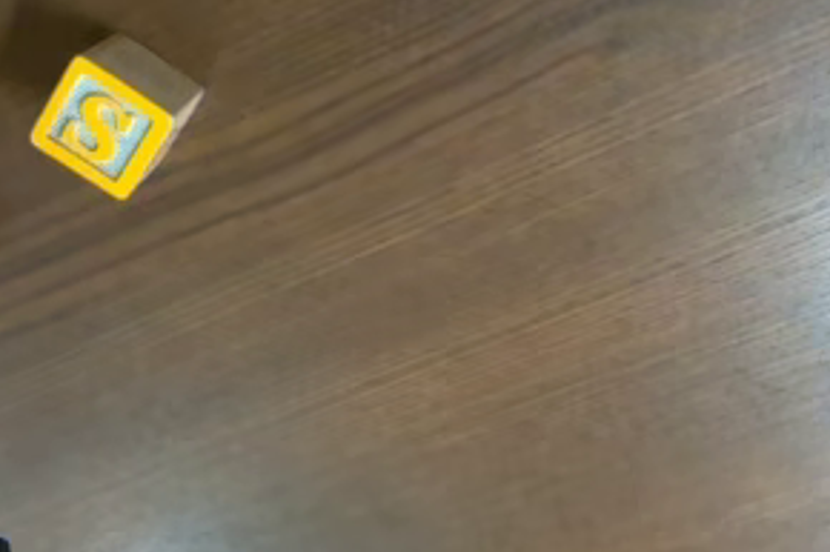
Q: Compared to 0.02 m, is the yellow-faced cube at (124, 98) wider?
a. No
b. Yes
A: b
